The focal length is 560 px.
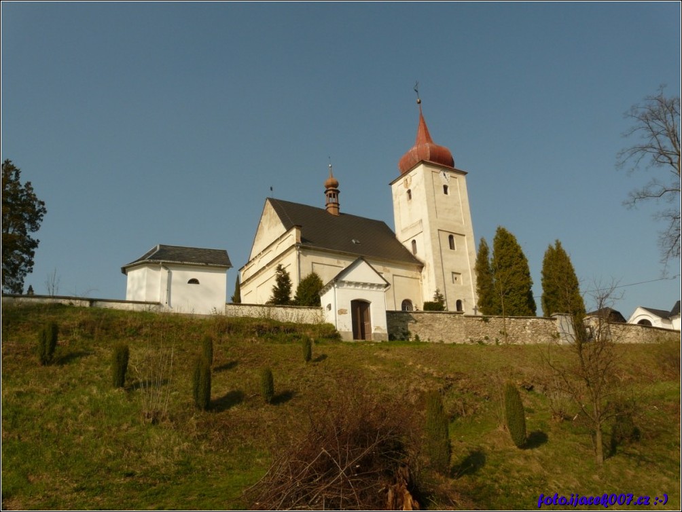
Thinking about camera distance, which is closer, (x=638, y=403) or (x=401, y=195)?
(x=638, y=403)

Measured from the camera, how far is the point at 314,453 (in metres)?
9.14

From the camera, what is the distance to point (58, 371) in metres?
16.3

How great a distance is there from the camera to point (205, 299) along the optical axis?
83.6 feet

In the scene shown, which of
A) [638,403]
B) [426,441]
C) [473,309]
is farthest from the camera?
[473,309]

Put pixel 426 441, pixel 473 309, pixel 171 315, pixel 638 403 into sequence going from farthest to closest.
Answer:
1. pixel 473 309
2. pixel 171 315
3. pixel 638 403
4. pixel 426 441

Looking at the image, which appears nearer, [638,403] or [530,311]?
[638,403]

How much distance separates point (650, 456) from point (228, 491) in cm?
1070

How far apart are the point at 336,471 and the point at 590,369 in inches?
362

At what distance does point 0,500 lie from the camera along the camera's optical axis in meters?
10.1

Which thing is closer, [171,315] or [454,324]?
[171,315]

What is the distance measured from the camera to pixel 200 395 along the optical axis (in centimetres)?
1490

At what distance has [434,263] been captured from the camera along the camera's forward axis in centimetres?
3681

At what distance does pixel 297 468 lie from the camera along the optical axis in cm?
904

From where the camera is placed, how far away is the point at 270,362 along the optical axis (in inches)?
762

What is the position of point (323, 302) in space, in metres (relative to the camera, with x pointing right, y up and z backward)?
(-0.85, -2.28, -27.33)

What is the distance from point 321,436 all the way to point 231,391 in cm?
771

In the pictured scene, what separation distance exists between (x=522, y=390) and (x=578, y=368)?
9.41 ft

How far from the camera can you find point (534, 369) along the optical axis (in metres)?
21.5

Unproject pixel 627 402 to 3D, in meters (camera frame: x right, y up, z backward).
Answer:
(8.44, -4.31, -16.45)

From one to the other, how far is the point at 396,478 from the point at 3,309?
1810 centimetres

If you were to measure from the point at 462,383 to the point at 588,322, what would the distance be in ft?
23.3

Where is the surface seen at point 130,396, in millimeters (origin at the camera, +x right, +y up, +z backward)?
(-5745, -3821, -15203)
